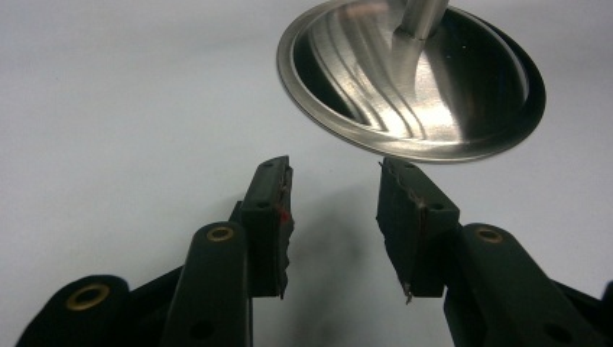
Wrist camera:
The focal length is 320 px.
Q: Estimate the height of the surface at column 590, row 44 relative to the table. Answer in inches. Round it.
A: 0 in
